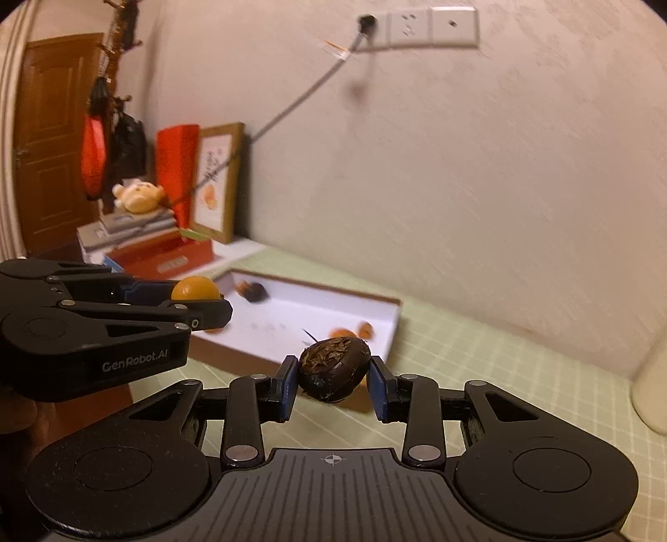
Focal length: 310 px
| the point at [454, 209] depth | 51.5 centimetres |
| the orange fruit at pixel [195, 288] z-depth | 18.9 centimetres |
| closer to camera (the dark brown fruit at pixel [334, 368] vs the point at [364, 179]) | the dark brown fruit at pixel [334, 368] |
